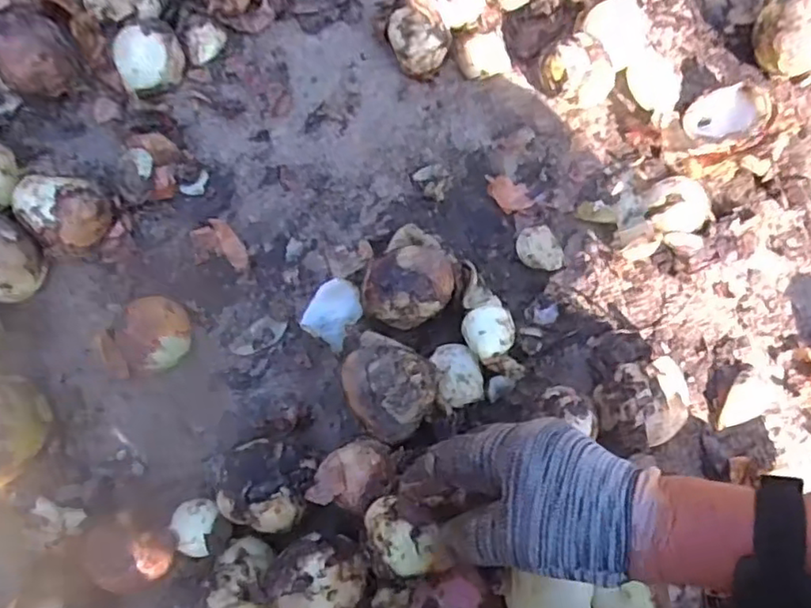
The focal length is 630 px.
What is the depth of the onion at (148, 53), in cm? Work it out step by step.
Edges: (148, 20), (148, 93)
Actual size ≈ 5.9 cm
Size in pixels = 93 − 20 = 73 px
Depth = focal length × actual size / size in pixels = 630 × 5.9 / 73 = 50.9 cm
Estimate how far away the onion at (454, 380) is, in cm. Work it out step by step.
Edges: (449, 343), (463, 407)
Actual size ≈ 5.0 cm
Size in pixels = √((463 − 449)² + (407 − 343)²) = 66 px
Depth = focal length × actual size / size in pixels = 630 × 5.0 / 66 = 47.7 cm
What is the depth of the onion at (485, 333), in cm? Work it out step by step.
Edges: (479, 306), (501, 355)
Actual size ≈ 4.1 cm
Size in pixels = √((501 − 479)² + (355 − 306)²) = 54 px
Depth = focal length × actual size / size in pixels = 630 × 4.1 / 54 = 47.8 cm
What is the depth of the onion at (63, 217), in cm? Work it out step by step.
Edges: (12, 210), (114, 210)
Actual size ≈ 7.7 cm
Size in pixels = 114 − 12 = 102 px
Depth = focal length × actual size / size in pixels = 630 × 7.7 / 102 = 47.6 cm
